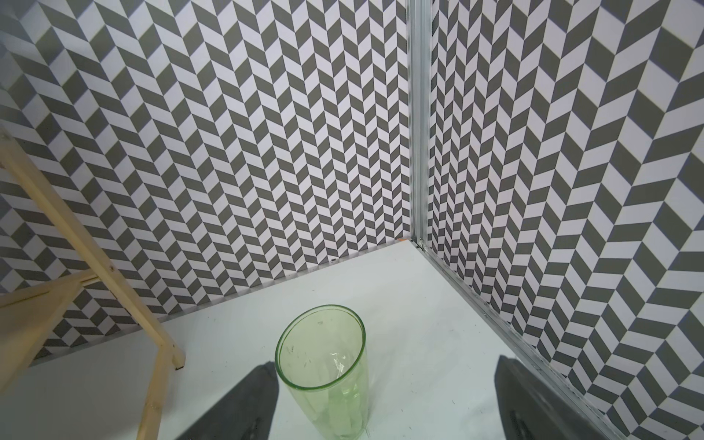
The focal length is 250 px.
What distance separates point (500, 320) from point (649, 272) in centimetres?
24.6

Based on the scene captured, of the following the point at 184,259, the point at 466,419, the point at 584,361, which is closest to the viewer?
the point at 466,419

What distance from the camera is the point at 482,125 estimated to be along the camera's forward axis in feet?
1.253

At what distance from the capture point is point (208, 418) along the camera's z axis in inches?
2.56

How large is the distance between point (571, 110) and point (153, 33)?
518 mm

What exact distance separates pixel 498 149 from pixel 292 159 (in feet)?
1.131

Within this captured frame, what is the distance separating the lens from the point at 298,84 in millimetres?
410

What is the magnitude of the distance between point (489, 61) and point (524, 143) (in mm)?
119

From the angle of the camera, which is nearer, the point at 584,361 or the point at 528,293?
the point at 584,361

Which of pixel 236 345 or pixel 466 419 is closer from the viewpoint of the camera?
pixel 466 419

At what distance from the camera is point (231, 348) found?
385mm

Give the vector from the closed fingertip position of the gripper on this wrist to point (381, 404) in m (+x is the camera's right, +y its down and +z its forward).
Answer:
(0.011, 0.153, 0.215)

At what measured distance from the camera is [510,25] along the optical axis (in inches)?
11.83

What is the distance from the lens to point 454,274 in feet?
1.812

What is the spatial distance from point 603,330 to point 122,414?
2.019ft

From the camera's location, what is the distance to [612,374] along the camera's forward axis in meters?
0.298

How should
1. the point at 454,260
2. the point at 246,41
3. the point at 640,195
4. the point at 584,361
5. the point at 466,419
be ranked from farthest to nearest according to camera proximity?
1. the point at 454,260
2. the point at 246,41
3. the point at 584,361
4. the point at 466,419
5. the point at 640,195

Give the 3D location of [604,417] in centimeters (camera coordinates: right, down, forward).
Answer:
(30.5, 22.8, 32.1)

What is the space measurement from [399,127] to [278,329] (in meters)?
0.429

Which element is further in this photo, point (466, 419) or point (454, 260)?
point (454, 260)

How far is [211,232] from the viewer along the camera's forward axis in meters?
0.445

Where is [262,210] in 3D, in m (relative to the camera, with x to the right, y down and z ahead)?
(-0.207, -0.037, 0.468)

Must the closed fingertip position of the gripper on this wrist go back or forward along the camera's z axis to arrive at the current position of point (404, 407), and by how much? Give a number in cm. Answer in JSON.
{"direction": "forward", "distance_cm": 20.9}

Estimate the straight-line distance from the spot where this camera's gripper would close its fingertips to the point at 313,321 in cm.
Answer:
17.5

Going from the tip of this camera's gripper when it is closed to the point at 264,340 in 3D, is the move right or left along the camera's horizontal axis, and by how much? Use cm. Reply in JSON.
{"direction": "left", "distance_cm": 17.2}

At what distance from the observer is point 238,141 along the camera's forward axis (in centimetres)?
40.8

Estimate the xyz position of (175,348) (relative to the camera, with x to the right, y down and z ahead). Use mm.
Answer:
(-284, 158, 353)
